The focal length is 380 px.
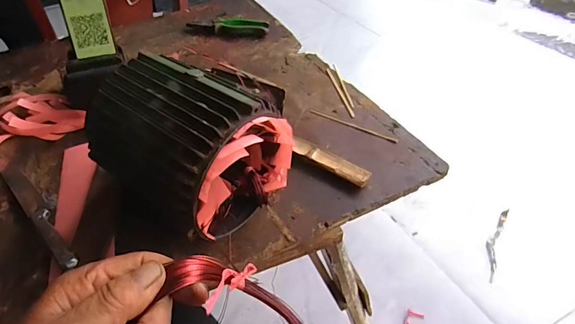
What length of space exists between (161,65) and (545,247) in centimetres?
130.1

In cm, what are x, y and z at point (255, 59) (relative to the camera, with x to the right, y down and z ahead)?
(-7.0, -21.9, 80.2)

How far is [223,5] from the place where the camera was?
978 millimetres

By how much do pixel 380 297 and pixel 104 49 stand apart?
0.95 meters

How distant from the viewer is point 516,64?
210.7 centimetres

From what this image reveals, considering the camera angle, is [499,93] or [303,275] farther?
[499,93]

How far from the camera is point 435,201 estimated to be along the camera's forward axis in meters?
1.35

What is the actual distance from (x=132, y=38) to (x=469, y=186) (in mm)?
1183

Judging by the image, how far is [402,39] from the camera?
2255 millimetres

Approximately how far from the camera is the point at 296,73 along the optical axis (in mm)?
769

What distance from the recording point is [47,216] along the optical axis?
501 millimetres

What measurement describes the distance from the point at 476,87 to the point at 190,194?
1995 millimetres

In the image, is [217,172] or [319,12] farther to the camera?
[319,12]

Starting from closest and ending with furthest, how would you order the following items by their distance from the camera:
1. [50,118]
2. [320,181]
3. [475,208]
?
[320,181], [50,118], [475,208]

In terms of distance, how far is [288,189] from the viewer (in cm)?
55.9

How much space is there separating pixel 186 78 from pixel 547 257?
4.157ft

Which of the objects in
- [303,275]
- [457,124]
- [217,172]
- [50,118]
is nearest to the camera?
[217,172]

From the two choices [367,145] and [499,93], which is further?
[499,93]

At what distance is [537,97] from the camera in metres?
2.00

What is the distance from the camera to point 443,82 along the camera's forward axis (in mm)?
2059

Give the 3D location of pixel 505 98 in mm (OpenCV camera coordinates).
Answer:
(1030, -311, 1972)

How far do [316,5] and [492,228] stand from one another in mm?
1778

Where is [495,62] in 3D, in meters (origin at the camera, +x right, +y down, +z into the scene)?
(1.085, -0.534, 2.159)
